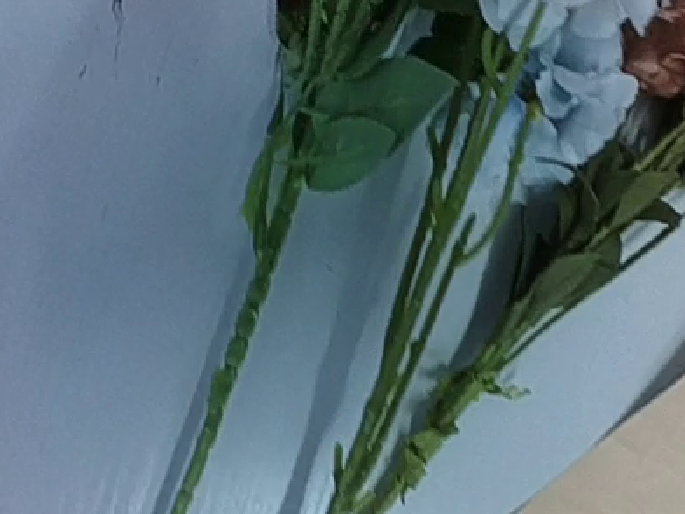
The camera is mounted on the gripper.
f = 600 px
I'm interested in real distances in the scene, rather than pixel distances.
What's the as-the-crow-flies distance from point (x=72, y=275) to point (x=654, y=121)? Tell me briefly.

Approximately 22.3 centimetres.

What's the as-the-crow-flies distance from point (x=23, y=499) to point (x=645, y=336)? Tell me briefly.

Approximately 23.3 centimetres.

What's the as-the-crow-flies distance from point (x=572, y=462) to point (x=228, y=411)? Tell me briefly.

Approximately 12.6 centimetres.

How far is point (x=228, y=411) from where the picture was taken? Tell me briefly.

Somewhere near 18.2 centimetres.

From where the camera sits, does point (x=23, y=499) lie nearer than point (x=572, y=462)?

Yes

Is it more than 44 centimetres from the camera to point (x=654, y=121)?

No

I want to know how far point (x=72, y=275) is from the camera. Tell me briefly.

Roughly 17.8 centimetres.

